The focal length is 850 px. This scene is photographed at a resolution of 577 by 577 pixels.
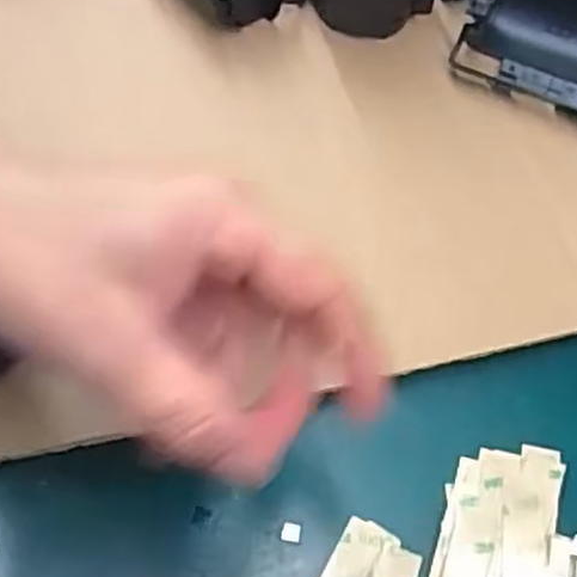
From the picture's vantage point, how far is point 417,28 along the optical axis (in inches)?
15.50

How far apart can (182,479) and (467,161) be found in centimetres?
17.3

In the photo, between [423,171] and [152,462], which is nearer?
[152,462]

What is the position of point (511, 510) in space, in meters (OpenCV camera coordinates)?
(0.074, 0.074, 0.293)

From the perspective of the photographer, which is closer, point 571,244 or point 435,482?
point 435,482

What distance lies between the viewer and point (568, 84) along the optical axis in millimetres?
372

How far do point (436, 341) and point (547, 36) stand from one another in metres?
0.164

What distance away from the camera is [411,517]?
298 millimetres

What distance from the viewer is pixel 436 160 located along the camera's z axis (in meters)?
0.356

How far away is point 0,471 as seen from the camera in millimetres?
295

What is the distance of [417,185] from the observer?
348mm

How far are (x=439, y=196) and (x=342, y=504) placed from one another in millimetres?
128

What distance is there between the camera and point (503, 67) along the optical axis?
37.7 centimetres

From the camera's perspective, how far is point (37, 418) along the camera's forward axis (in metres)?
0.288

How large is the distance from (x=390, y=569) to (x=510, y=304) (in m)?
0.105

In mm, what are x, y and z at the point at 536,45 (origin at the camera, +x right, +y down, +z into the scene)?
(112, -110, 385)

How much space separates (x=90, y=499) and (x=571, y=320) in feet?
0.610

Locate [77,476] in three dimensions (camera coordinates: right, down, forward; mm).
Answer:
(-74, 65, 299)

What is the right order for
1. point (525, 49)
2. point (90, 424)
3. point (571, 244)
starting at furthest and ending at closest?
point (525, 49), point (571, 244), point (90, 424)

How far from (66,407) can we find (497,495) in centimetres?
14.9

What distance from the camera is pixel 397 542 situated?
0.294 metres

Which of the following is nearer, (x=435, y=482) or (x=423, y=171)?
(x=435, y=482)

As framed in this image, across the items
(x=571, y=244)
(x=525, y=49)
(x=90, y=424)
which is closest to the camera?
(x=90, y=424)
